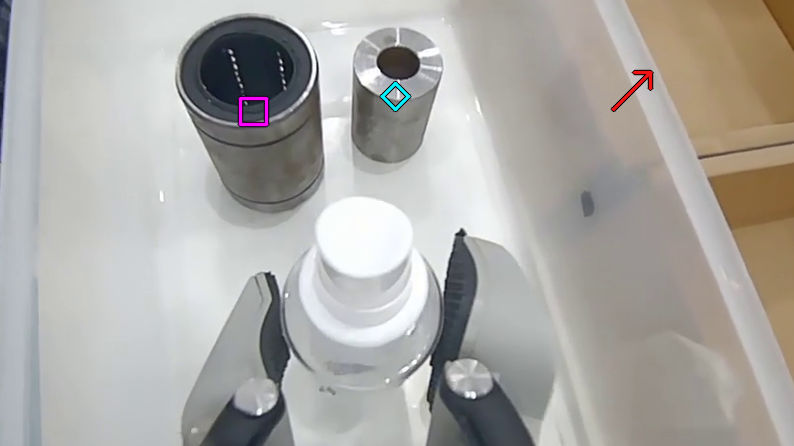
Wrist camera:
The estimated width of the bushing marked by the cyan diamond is 1.4 inches.
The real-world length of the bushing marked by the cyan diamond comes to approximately 2.4 inches.
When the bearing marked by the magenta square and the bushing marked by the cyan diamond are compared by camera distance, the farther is the bushing.
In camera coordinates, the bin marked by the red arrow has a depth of 5.6 inches.
